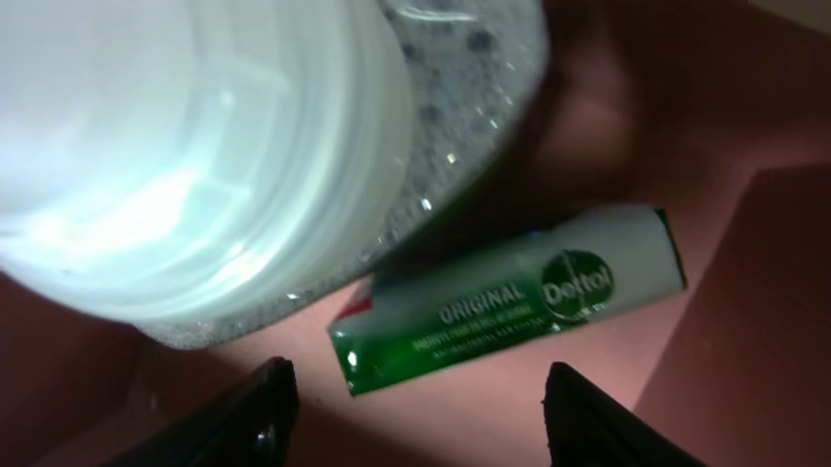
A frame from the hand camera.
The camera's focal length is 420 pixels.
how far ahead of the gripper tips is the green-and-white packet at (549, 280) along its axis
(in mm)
12
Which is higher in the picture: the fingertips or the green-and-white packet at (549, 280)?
the green-and-white packet at (549, 280)
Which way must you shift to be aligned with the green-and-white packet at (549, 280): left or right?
right
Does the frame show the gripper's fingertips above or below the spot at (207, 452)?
above
